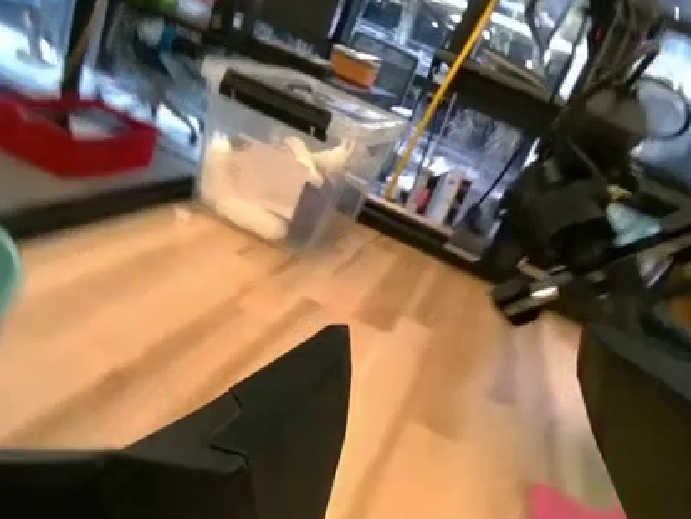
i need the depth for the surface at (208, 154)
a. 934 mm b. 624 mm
b
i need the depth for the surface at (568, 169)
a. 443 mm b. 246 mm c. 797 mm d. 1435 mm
a
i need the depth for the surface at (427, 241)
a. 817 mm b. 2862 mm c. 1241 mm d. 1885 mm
a
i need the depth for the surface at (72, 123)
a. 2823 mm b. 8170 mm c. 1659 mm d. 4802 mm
a
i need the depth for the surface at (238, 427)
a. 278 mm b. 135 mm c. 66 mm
c
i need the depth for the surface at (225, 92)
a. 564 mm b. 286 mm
a
